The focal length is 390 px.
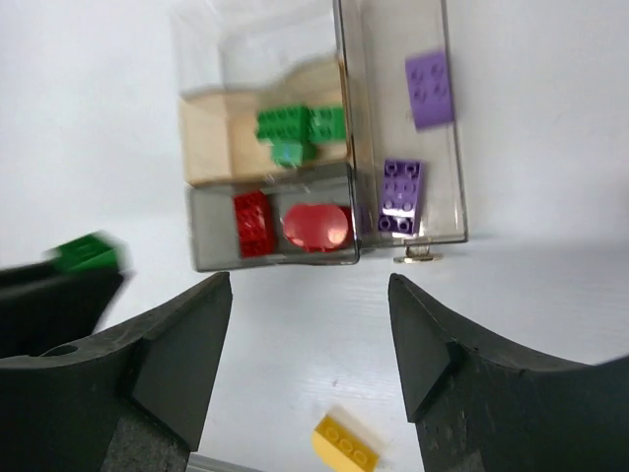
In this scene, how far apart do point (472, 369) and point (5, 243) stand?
70.5cm

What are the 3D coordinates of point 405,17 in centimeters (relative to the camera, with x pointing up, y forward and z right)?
(19.4, 33.8, 8.1)

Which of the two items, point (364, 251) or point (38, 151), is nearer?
point (364, 251)

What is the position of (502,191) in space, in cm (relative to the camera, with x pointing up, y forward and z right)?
(3.6, 31.2, 15.4)

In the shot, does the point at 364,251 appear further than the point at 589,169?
Yes

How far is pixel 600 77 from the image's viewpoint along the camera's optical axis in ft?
0.93

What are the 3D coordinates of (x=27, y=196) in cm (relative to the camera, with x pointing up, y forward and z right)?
(5.6, 55.4, -40.9)

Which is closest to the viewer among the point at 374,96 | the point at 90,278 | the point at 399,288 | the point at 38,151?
the point at 399,288

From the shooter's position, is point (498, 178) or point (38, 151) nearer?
point (498, 178)

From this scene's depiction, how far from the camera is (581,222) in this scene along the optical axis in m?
0.29

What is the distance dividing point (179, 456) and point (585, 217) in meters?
0.32

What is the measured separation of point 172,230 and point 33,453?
0.42 metres

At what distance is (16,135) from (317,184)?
479mm

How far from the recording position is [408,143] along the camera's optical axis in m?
0.34

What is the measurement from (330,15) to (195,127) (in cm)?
16.8

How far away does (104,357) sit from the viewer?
0.231 ft

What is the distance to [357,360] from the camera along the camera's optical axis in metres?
0.37

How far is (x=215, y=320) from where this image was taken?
0.13 metres

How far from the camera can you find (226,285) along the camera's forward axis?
0.474 ft

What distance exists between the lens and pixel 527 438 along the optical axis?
54mm

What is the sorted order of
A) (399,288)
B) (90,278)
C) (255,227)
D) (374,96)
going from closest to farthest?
(399,288) → (90,278) → (374,96) → (255,227)

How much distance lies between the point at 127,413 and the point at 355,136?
28.9 centimetres

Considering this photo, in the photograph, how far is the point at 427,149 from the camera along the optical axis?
13.16 inches
